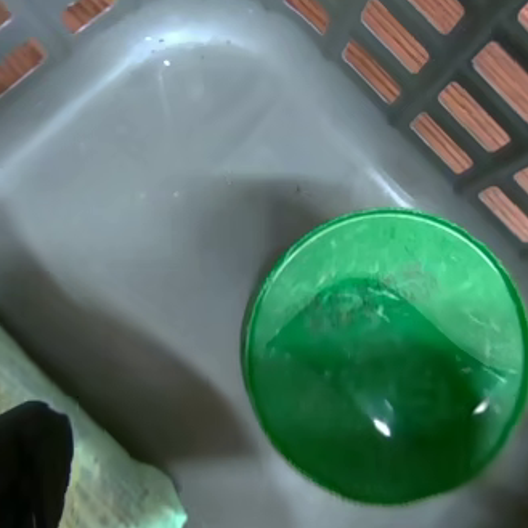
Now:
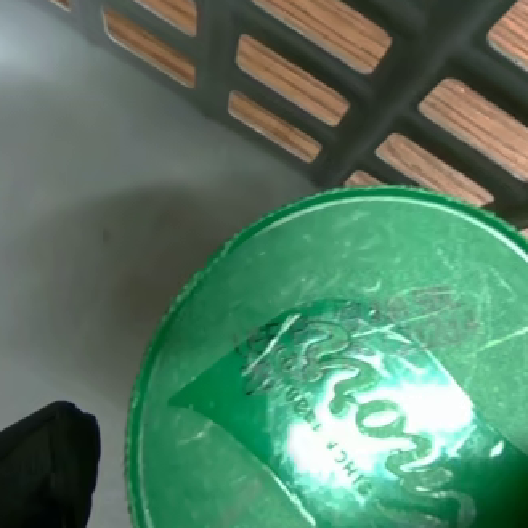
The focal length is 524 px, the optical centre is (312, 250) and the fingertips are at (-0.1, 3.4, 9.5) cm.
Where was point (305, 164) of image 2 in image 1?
[453, 174]
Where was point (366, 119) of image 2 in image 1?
[517, 154]
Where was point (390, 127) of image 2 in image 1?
out of view
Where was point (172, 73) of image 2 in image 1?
[380, 91]
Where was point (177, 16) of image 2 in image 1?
[409, 60]
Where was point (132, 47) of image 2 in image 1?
[357, 67]
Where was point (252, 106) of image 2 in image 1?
[432, 125]
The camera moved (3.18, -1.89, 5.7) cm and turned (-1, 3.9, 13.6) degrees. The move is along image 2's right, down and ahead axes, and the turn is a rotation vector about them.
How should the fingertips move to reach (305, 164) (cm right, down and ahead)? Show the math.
In image 1: (453, 174)
Lens distortion: small
With the camera's turn undone = (453, 174) rotated by (1, -3.9, -13.6) degrees = (394, 139)
Disparity in x = 394 − 305 = 89 px
Pixels from centre = 394 − 312 = 82 px
Depth = (focal length × move right − pixels from centre × move ahead) / disparity = (524 × 3.18 − 82 × 5.7) / 89 = (1666.32 − 467.4) / 89 = 1198.92 / 89 = 13.5 cm
Right of the camera = (x − centre x) × depth / focal length = (305 − 312) × 13.5 / 524 = -0.2 cm
Down from the camera = (y − centre y) × depth / focal length = (164 − 250) × 13.5 / 524 = -2.2 cm
Offset = (right, down, depth) − fingertips = (-0.2, -2.2, 13.5) − (-0.1, 3.4, 9.5) = (-0.1, -5.6, 4.0) cm
Between the fingers? no
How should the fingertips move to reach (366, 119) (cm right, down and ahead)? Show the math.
In image 1: (517, 154)
Lens distortion: small
With the camera's turn undone = (517, 154) rotated by (1, -3.9, -13.6) degrees = (449, 106)
Disparity in x = 449 − 366 = 83 px
Pixels from centre = 449 − 312 = 137 px
Depth = (focal length × move right − pixels from centre × move ahead) / disparity = (524 × 3.18 − 137 × 5.7) / 83 = (1666.32 − 780.9) / 83 = 885.42 / 83 = 10.7 cm
Right of the camera = (x − centre x) × depth / focal length = (366 − 312) × 10.7 / 524 = 1.1 cm
Down from the camera = (y − centre y) × depth / focal length = (119 − 250) × 10.7 / 524 = -2.7 cm
Offset = (right, down, depth) − fingertips = (1.1, -2.7, 10.7) − (-0.1, 3.4, 9.5) = (1.2, -6.1, 1.2) cm
Between the fingers? no
